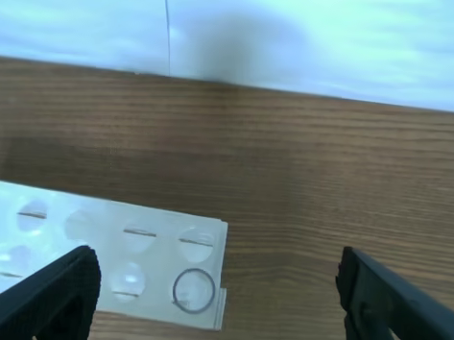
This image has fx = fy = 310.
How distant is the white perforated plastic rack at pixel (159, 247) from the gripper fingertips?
About 7.7 centimeters.
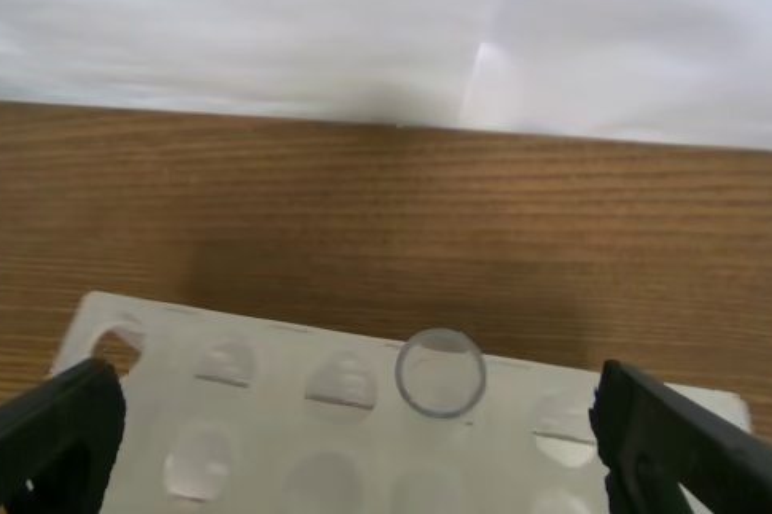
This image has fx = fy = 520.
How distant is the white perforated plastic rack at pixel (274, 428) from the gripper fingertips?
About 4.8 centimeters.
